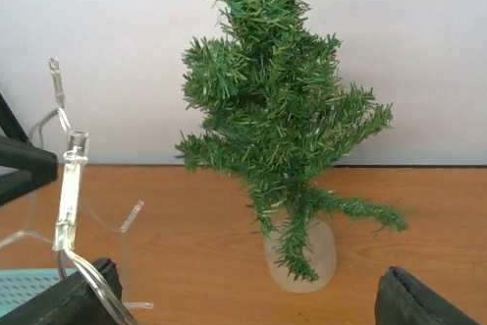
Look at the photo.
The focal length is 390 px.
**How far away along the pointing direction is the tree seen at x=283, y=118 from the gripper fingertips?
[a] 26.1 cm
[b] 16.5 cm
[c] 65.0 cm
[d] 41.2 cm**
a

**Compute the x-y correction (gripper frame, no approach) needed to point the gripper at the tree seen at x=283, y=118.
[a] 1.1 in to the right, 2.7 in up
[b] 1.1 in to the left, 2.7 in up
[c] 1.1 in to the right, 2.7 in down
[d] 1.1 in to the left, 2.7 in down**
c

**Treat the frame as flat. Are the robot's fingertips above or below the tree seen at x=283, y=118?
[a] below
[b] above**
a

